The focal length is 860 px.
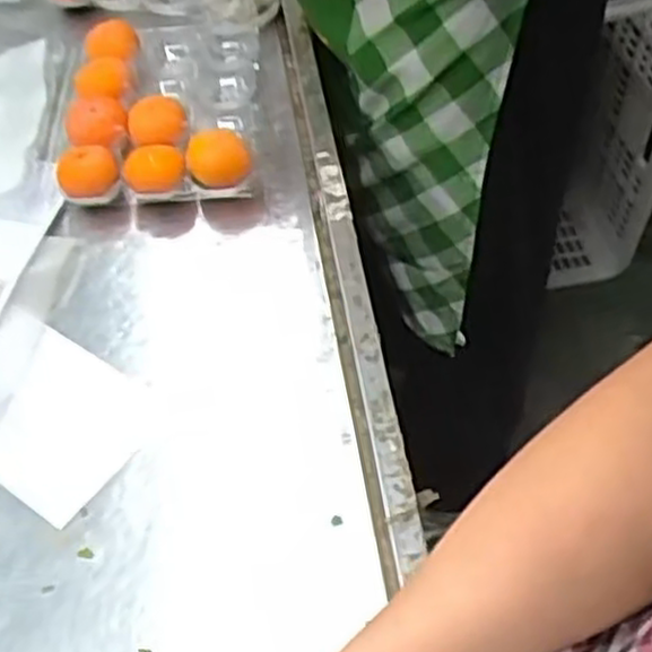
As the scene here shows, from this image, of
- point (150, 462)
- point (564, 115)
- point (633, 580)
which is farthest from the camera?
point (564, 115)

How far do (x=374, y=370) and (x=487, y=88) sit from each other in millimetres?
273

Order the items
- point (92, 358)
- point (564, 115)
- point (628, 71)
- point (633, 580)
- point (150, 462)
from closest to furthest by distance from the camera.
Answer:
point (633, 580) → point (150, 462) → point (92, 358) → point (564, 115) → point (628, 71)

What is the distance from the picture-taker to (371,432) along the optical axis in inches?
21.53

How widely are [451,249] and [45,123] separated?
38.7cm

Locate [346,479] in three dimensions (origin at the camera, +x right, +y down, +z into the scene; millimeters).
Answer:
(13, 99, 549)

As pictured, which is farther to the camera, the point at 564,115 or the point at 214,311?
the point at 564,115

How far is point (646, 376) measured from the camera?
379 millimetres

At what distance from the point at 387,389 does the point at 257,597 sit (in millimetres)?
154

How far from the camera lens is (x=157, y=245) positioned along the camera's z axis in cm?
70.0

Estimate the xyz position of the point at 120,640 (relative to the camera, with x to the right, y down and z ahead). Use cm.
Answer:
(-12.2, 18.6, 50.1)

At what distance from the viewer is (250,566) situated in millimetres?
524

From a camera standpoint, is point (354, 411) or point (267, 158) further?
point (267, 158)

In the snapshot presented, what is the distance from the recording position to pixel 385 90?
736mm

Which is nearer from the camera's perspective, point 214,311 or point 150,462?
point 150,462

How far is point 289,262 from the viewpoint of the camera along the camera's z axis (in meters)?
0.672

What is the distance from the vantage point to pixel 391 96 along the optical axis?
735mm

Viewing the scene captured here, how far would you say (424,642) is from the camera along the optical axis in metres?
0.376

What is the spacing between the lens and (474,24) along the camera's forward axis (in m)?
0.659

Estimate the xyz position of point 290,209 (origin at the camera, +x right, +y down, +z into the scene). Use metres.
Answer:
(-0.029, -0.096, 0.709)

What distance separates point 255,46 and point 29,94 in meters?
0.212

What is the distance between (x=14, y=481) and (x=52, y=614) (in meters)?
0.097

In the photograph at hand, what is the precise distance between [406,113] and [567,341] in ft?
3.491
